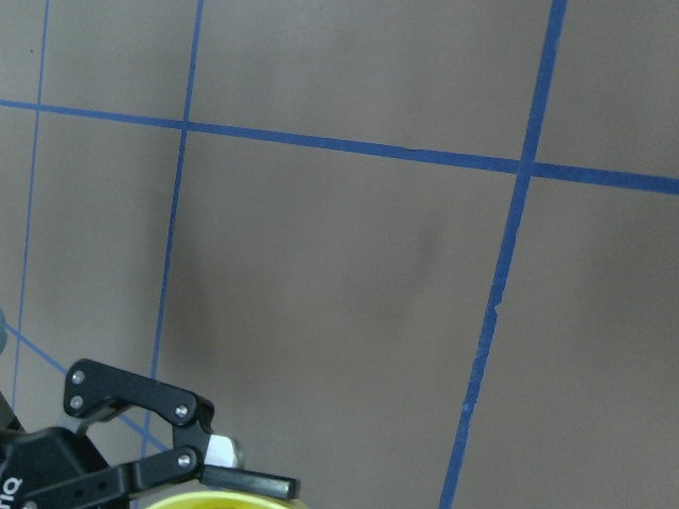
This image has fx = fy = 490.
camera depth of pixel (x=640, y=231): 31.2 centimeters
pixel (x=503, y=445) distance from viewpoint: 36.5 centimeters
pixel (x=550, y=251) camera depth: 34.3 centimeters
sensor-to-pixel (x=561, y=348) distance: 34.0 centimeters
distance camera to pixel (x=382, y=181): 42.3 centimeters
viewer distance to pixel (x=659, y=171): 30.5 centimeters
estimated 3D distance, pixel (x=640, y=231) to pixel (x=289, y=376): 33.3 centimeters
